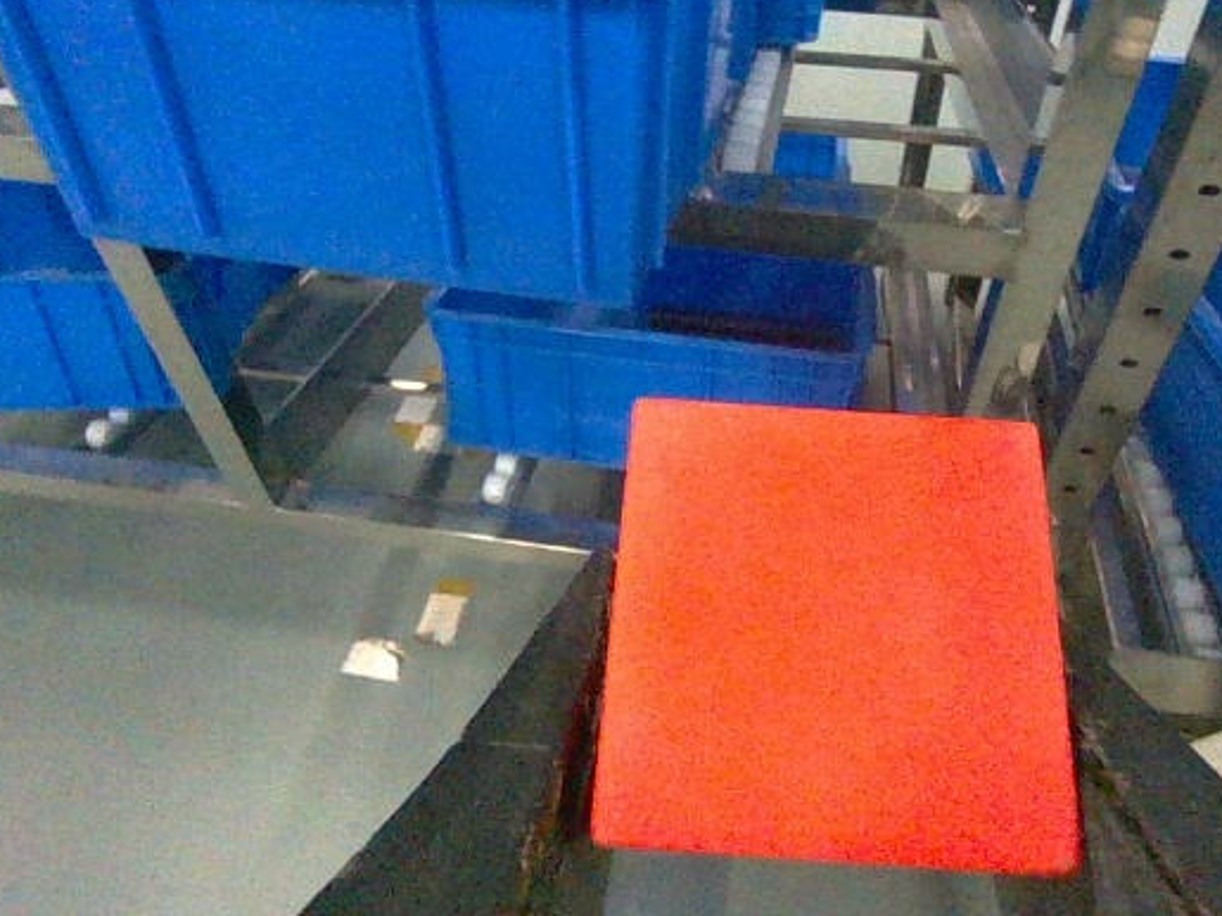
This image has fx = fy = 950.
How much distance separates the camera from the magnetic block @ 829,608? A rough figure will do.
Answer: About 7 cm from the camera.
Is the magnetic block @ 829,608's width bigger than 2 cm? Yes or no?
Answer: yes
